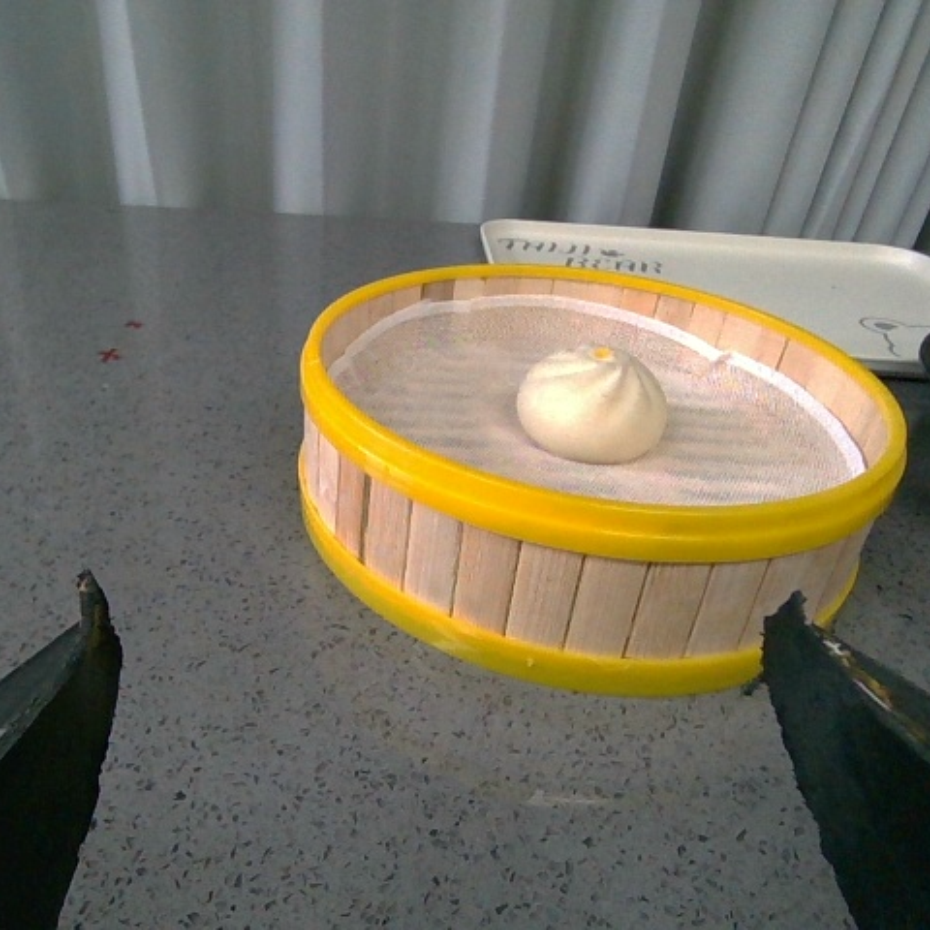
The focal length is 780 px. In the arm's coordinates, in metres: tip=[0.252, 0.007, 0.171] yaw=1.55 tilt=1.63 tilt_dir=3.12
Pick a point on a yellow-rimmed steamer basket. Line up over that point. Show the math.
Yellow-rimmed steamer basket: pixel (580, 591)
Going straight down, the gripper lands: below the image
Offset right in the image: about 0.053 m
Offset up in the image: about 0.097 m
Image right, in the arm's axes = (cos(yaw), sin(yaw)) = (cos(1.55), sin(1.55)) = (0.021, 1.000)
Image up, in the arm's axes = (-sin(yaw), cos(yaw)) = (-1.000, 0.021)
Move = offset right * image right + offset up * image up = 0.053 * (0.021, 1.000) + 0.097 * (-1.000, 0.021) = (-0.096, 0.055) m
Goal = tip + move = (0.252, 0.007) + (-0.096, 0.055) = (0.156, 0.062) m
Length of the move = sqrt((-0.096)^2 + 0.055^2) = 0.111 m
Lined up before moving (within 0.02 m)? 0.111 >= 0.02, so no
